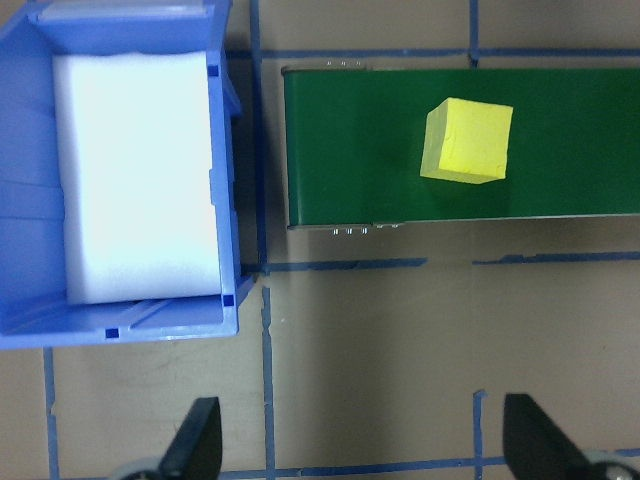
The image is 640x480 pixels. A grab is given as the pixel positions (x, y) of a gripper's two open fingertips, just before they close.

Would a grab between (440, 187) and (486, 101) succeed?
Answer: Yes

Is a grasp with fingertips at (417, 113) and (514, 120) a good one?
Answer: Yes

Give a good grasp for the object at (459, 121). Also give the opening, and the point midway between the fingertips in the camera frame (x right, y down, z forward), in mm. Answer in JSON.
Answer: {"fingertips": [[417, 137], [508, 151]], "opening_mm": 85, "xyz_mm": [127, -88, 423]}

